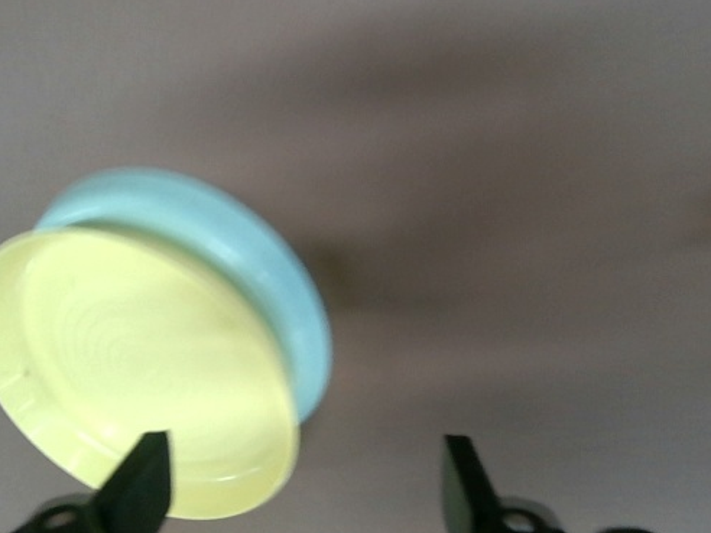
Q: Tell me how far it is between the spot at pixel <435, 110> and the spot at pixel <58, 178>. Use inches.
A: about 7.9 inches
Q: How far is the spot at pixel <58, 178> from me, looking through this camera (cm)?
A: about 28.9 centimetres
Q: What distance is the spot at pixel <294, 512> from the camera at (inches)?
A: about 13.8 inches
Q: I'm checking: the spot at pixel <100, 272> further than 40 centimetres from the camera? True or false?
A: false
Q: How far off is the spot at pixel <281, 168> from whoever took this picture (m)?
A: about 0.253 metres
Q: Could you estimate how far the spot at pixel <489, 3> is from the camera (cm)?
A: about 20.2 centimetres
